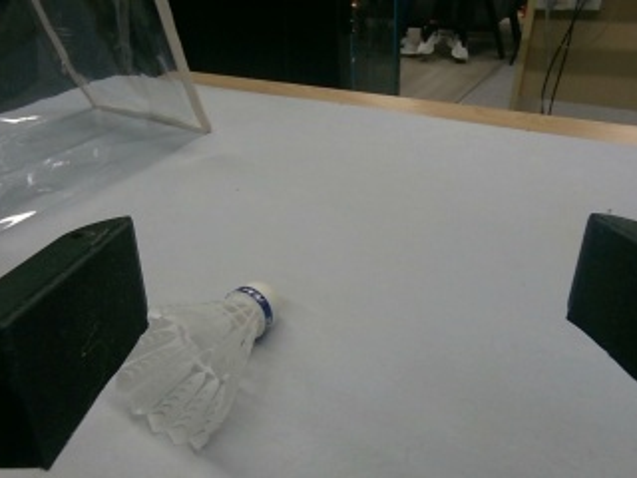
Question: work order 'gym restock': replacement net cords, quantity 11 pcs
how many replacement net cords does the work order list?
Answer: 11 pcs

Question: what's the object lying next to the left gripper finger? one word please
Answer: shuttlecock

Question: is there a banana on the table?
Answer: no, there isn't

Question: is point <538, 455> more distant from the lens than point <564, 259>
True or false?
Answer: false

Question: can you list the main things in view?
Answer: shuttlecock, clear plastic item, white tabletop, gripper fingers, shoes, cables

